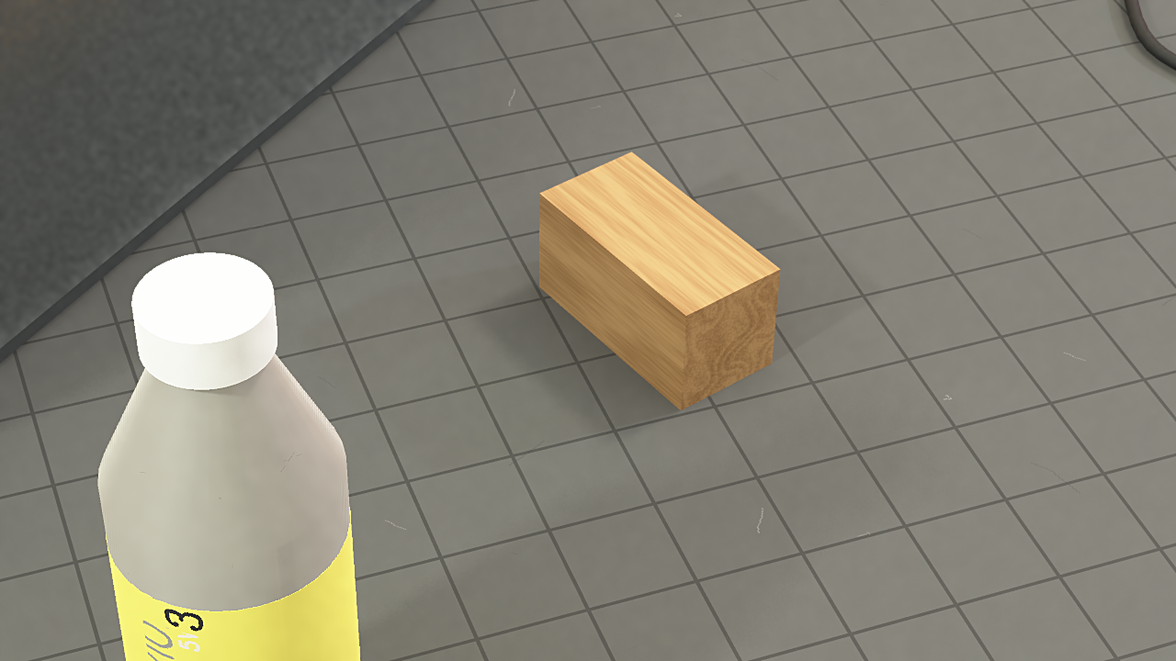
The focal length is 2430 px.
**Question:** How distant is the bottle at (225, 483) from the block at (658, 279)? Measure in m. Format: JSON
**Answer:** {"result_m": 0.23}

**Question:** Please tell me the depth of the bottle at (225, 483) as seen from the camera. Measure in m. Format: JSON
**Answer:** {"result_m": 0.53}

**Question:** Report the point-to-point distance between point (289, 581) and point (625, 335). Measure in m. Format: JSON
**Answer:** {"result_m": 0.23}

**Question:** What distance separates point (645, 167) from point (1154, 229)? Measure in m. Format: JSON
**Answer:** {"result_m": 0.18}

